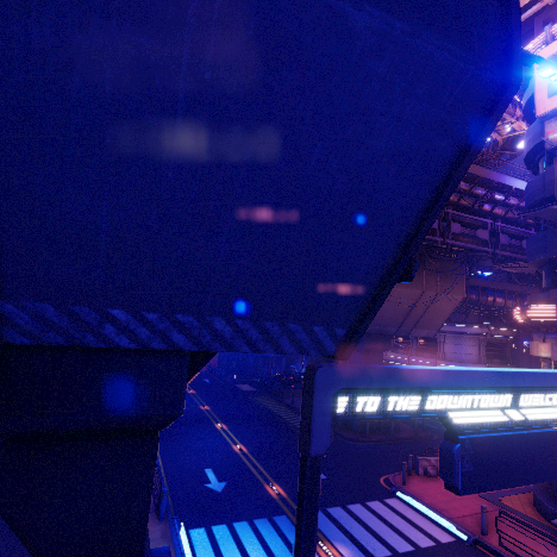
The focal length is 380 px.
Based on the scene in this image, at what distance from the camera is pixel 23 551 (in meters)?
4.36

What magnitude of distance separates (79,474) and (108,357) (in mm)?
1708

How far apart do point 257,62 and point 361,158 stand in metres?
1.57

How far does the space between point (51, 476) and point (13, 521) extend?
621 mm

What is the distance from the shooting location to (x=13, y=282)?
180 inches

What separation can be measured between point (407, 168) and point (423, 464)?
69.9ft

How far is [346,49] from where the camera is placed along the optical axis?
354 centimetres

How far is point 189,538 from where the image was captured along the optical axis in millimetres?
14707

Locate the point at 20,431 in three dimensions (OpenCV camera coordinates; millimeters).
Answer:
(-3370, 1998, 5473)

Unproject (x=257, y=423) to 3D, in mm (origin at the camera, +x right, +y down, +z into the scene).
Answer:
(-1482, 11326, 31067)

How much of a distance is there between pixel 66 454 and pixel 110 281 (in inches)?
109

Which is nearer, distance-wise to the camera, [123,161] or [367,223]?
[123,161]

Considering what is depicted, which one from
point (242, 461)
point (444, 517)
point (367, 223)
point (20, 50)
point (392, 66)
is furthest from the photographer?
point (242, 461)

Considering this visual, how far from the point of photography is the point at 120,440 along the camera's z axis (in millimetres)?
6029

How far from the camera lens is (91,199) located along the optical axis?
4090 millimetres

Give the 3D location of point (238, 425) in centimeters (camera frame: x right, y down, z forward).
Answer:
(-287, 1110, 3009)

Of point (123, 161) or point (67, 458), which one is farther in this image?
point (67, 458)

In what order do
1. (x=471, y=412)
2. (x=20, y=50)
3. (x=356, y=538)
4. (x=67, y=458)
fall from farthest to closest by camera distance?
(x=356, y=538)
(x=67, y=458)
(x=471, y=412)
(x=20, y=50)

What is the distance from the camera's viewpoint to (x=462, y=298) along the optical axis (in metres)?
30.0

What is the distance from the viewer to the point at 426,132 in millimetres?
4272

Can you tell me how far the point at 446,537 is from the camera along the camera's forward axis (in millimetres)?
15295

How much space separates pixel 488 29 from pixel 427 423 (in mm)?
35806

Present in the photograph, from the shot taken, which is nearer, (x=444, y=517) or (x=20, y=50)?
(x=20, y=50)
